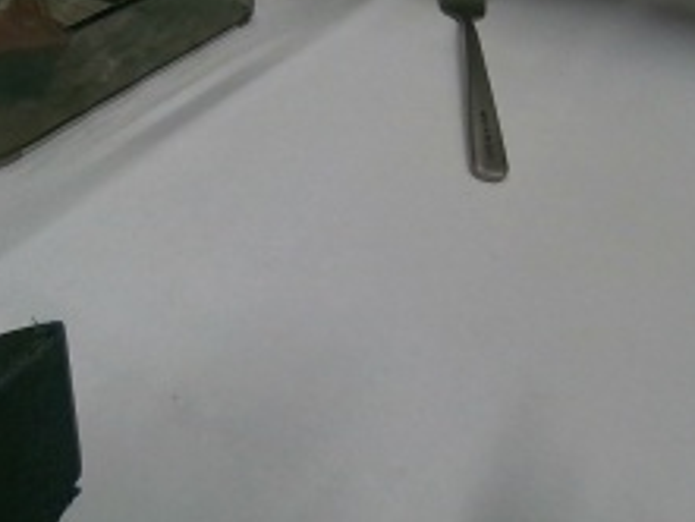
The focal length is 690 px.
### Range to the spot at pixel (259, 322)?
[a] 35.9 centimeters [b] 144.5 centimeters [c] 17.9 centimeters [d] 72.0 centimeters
c

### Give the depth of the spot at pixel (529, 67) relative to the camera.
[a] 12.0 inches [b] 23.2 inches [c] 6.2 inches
a

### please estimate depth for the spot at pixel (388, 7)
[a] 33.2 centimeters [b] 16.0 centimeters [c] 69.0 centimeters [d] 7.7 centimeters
a

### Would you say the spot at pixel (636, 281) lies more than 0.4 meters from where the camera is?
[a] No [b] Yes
a

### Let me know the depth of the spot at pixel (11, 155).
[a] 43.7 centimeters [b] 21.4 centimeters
b

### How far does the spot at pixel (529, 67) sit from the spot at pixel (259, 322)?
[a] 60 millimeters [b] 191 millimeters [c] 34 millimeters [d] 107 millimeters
b

